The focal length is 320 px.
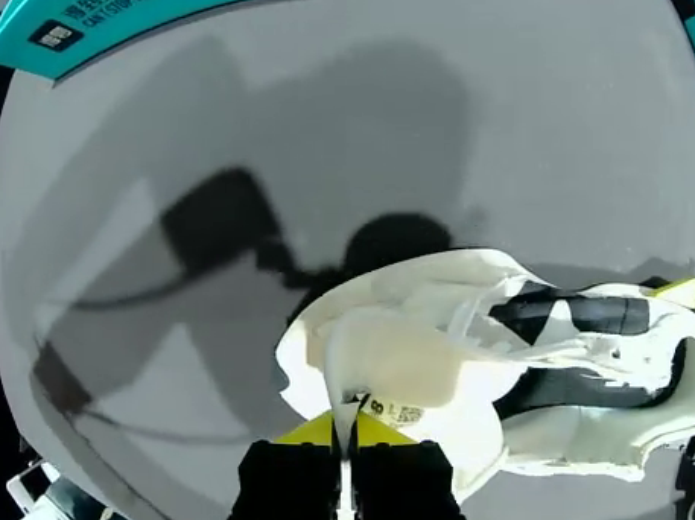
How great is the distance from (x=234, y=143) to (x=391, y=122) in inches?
4.20

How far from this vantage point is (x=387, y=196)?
0.635 ft

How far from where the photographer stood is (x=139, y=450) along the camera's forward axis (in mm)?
246

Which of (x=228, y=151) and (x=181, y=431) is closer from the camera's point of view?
(x=228, y=151)

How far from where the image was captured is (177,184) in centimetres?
21.5

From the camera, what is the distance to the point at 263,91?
201 mm

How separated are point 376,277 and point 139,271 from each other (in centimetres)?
19.3

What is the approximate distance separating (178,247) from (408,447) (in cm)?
20.9

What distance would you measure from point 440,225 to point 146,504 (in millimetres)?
454

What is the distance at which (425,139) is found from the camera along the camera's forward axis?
18.7 cm

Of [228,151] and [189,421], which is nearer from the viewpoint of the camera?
[228,151]

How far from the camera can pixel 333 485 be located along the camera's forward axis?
67 millimetres

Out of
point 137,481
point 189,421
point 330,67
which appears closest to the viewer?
point 330,67

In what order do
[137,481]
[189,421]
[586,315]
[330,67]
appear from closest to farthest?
[586,315] < [330,67] < [189,421] < [137,481]

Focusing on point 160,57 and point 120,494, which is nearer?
point 160,57

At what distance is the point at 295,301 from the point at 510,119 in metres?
0.186

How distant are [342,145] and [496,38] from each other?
0.141 m

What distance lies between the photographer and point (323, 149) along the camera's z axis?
197 mm

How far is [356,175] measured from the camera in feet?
0.641

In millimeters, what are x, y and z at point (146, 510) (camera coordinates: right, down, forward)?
(-270, 312, 260)

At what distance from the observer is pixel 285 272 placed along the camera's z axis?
0.677 feet

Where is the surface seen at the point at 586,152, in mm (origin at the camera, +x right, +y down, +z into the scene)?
(163, -80, 169)

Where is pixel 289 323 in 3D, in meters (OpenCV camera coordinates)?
(-0.038, 0.041, 0.208)
